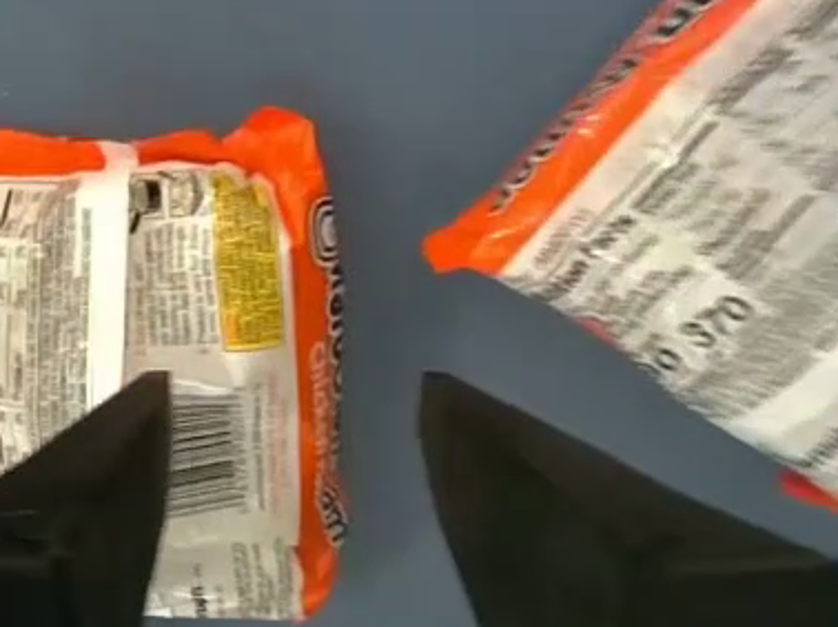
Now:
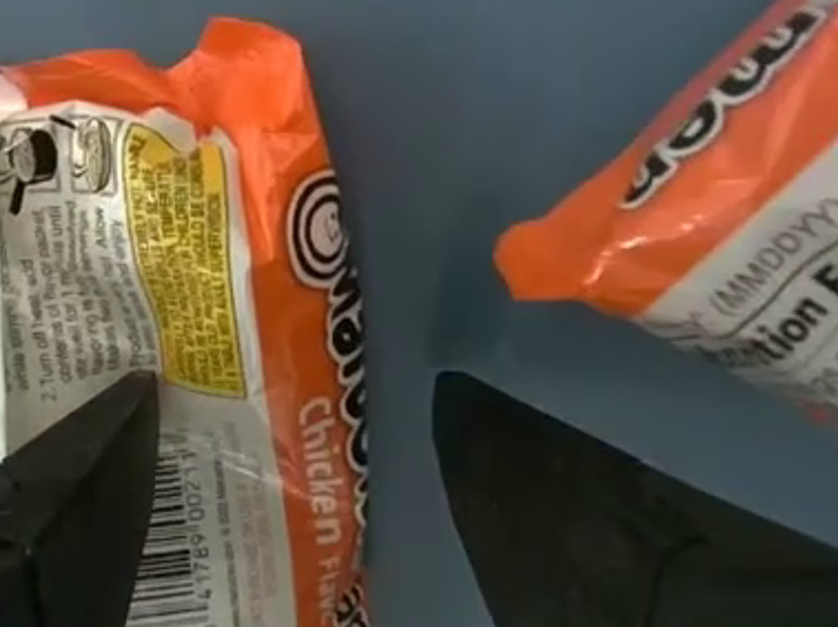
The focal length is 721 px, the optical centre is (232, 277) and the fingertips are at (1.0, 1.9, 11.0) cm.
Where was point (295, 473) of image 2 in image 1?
[307, 398]
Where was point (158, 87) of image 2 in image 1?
[223, 150]
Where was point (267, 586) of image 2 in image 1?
[282, 481]
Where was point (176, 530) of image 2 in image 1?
[224, 447]
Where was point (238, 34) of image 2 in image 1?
[273, 118]
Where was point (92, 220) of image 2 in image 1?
[188, 232]
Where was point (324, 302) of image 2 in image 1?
[326, 278]
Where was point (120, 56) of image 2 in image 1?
[198, 133]
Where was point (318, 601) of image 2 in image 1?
[313, 491]
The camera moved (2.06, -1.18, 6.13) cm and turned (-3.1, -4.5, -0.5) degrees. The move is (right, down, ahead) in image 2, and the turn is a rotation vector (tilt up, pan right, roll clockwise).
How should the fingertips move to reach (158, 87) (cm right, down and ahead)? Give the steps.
Match in image 1: (223, 150)
Lens distortion: small
With the camera's turn undone = (223, 150) rotated by (3.1, 4.5, 0.5) degrees = (281, 109)
Parallax in x = 281 - 158 = 123 px
Pixels from centre = 281 - 232 = 49 px
Depth = (focal length × move right - pixels from centre × move ahead) / parallax = (721 × 2.06 - 49 × 6.13) / 123 = (1485.26 - 300.37) / 123 = 1184.89 / 123 = 9.6 cm
Right of the camera = (x - centre x) × depth / focal length = (158 - 232) × 9.6 / 721 = -1.0 cm
Down from the camera = (y - centre y) × depth / focal length = (87 - 277) × 9.6 / 721 = -2.5 cm
From the fingertips = (right, down, depth) - fingertips = (-1.0, -2.5, 9.6) - (1.0, 1.9, 11.0) = (-2.0, -4.4, -1.4) cm
Would the fingertips close on that exact spot? no
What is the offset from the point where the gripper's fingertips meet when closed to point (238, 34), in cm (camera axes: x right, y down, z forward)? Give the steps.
Match in image 1: (273, 118)
Lens distortion: small
With the camera's turn undone = (273, 118) rotated by (3.1, 4.5, 0.5) degrees = (333, 76)
Parallax in x = 333 - 238 = 95 px
Pixels from centre = 333 - 232 = 101 px
Depth = (focal length × move right - pixels from centre × move ahead) / parallax = (721 × 2.06 - 101 × 6.13) / 95 = (1485.26 - 619.13) / 95 = 866.13 / 95 = 9.1 cm
Right of the camera = (x - centre x) × depth / focal length = (238 - 232) × 9.1 / 721 = 0.1 cm
Down from the camera = (y - centre y) × depth / focal length = (34 - 277) × 9.1 / 721 = -3.1 cm
From the fingertips = (right, down, depth) - fingertips = (0.1, -3.1, 9.1) - (1.0, 1.9, 11.0) = (-0.9, -5.0, -1.9) cm
Would the fingertips close on that exact spot? no
